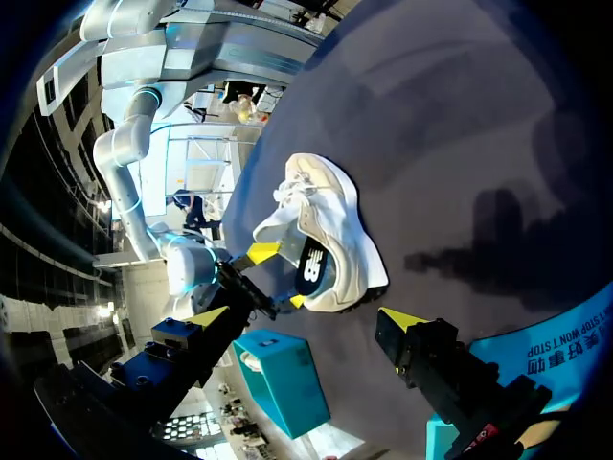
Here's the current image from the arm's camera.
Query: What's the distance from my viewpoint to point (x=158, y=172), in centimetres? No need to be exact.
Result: 165 centimetres.
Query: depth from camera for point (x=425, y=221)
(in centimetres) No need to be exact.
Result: 23 centimetres.
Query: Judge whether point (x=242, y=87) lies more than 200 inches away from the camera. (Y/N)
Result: N.
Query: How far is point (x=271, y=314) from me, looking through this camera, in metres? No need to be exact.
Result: 0.31 metres.
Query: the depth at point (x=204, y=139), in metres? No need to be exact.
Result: 2.79 metres.
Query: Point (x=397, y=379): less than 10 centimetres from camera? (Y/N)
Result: N.
